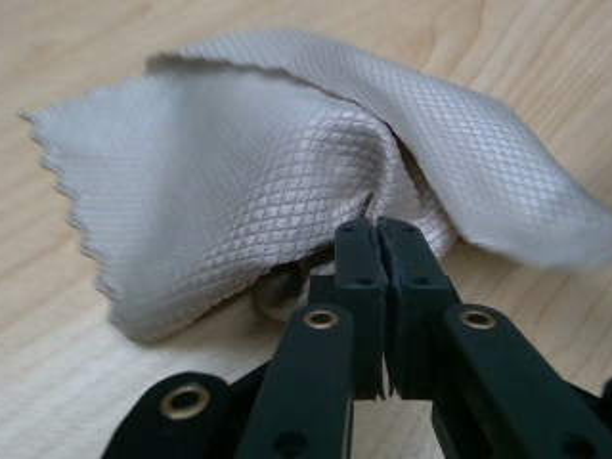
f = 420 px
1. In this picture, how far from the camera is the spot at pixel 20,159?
15.4 centimeters.
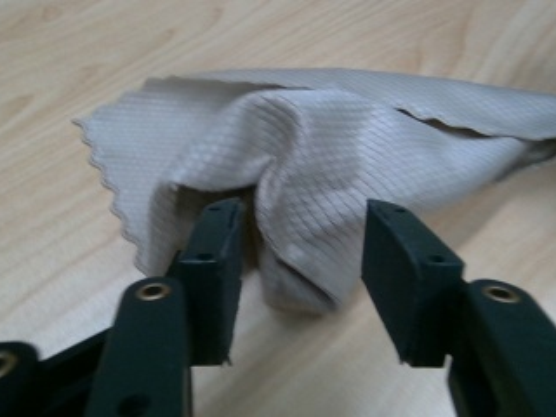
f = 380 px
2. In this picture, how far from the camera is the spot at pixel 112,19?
21.6 centimeters.
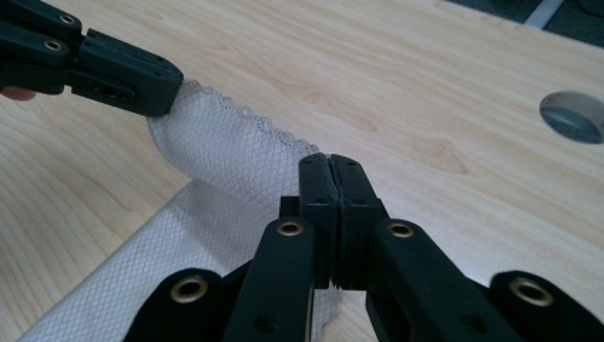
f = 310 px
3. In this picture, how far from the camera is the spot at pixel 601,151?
20.4 centimeters.
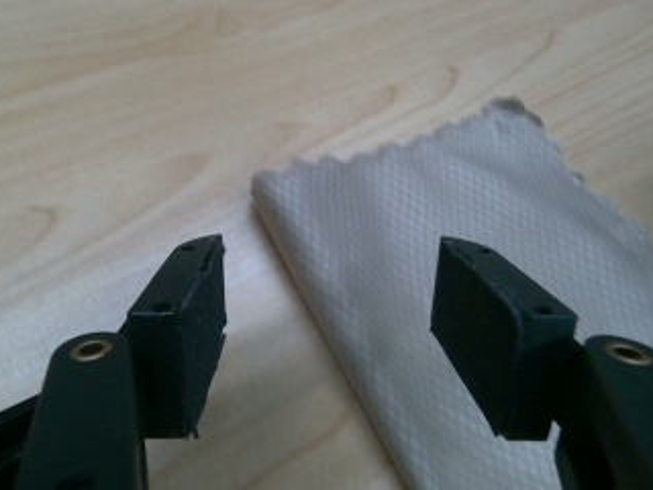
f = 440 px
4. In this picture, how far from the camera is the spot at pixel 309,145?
16.1 centimeters.
